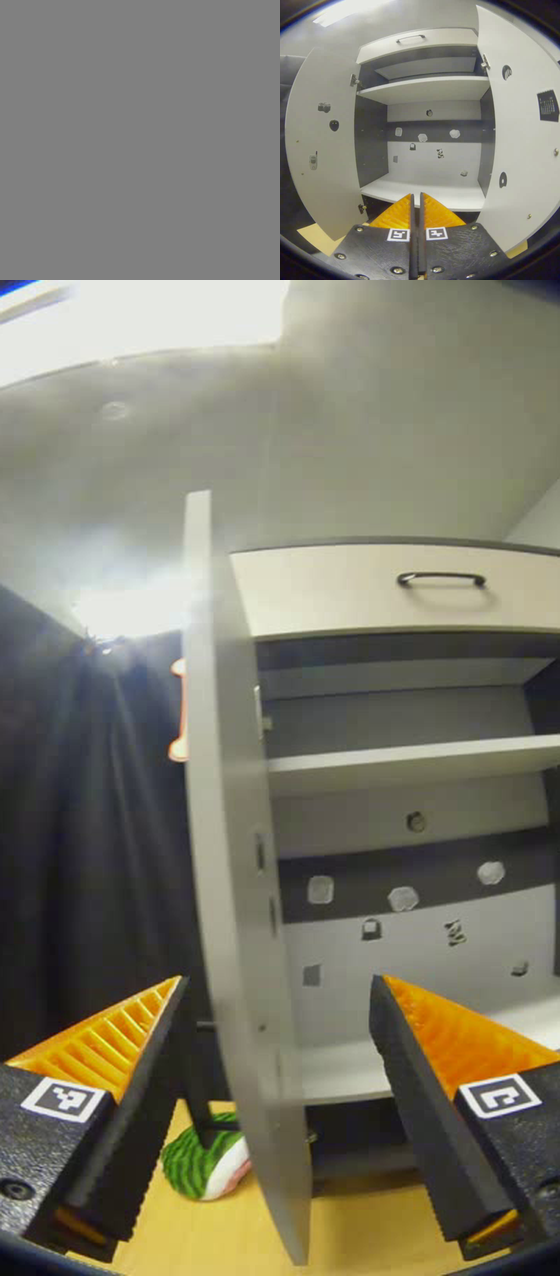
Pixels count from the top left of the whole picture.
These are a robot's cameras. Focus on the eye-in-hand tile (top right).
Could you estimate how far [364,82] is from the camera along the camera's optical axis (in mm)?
414

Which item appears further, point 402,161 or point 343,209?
point 402,161

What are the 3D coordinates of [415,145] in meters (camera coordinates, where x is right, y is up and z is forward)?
(-0.023, -0.028, 0.597)

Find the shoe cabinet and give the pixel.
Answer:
(429, 116)

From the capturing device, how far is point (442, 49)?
308 mm

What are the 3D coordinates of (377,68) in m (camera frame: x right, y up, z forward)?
(-0.176, 0.351, 0.435)

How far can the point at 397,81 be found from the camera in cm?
58.5

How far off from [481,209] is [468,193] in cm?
11.3

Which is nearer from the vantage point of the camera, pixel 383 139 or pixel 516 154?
pixel 516 154

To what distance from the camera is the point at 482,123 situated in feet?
1.59

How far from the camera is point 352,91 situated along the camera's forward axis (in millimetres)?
370

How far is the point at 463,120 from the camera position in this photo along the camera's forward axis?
51.9cm

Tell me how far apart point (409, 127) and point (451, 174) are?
0.32 meters

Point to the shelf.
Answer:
(426,88)

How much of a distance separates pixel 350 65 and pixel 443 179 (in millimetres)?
672

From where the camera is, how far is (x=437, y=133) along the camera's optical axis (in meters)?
0.56

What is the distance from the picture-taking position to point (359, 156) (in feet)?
1.44

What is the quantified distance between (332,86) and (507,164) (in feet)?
1.70
